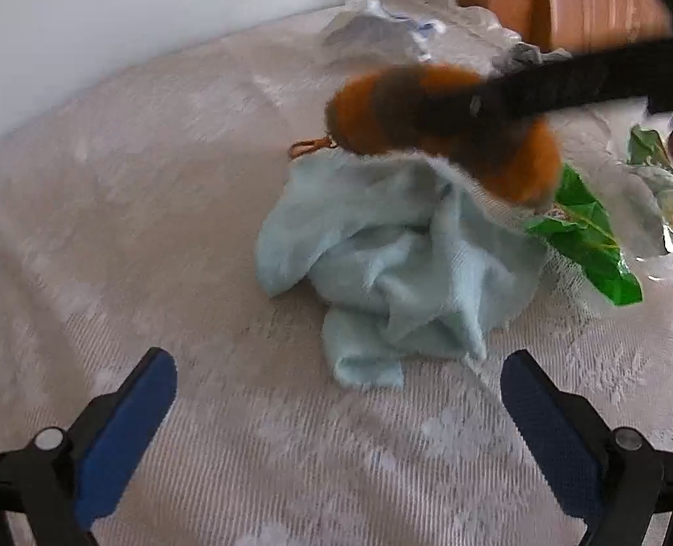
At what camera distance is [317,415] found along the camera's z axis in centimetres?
17.5

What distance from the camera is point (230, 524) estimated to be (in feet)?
0.476

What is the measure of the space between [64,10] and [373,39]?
0.281 metres

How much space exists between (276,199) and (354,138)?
0.073 meters

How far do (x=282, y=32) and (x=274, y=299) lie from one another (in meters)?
0.301

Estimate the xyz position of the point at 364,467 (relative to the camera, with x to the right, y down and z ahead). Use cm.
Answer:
(1.2, 8.7, 16.4)

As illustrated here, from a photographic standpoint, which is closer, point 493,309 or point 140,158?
point 493,309

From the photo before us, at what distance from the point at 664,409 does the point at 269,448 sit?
0.761ft

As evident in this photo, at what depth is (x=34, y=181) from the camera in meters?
0.237

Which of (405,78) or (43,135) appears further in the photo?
(43,135)

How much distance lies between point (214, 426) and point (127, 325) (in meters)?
0.071

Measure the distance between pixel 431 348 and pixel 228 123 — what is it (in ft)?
0.698

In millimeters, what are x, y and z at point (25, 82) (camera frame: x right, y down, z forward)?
(-285, -167, 251)

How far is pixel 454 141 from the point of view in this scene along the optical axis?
157mm

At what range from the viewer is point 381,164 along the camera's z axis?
0.205 metres

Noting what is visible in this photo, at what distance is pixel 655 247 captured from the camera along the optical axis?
24.0 cm

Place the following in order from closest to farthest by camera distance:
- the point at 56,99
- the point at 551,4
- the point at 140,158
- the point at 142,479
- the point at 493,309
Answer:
the point at 142,479, the point at 493,309, the point at 140,158, the point at 56,99, the point at 551,4

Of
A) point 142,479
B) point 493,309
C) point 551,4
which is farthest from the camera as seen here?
point 551,4

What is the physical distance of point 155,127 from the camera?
270 millimetres

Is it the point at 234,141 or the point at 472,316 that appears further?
the point at 234,141

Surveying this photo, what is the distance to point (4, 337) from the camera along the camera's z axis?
0.573 ft

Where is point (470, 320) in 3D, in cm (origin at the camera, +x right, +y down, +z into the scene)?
(5.9, 2.2, 17.0)

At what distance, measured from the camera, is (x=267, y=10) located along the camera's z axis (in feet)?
1.206
